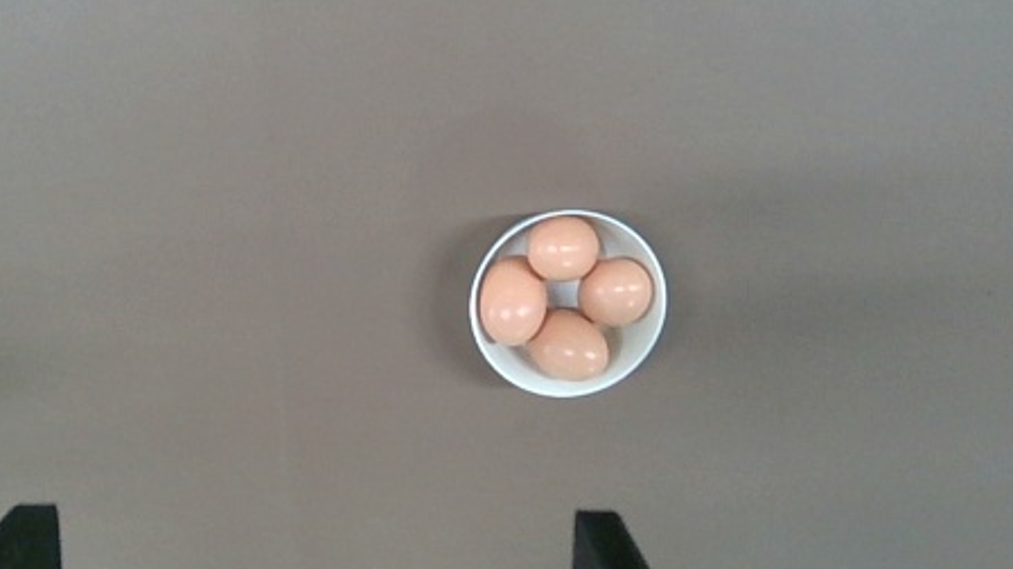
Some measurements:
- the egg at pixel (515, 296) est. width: 4.0 centimeters
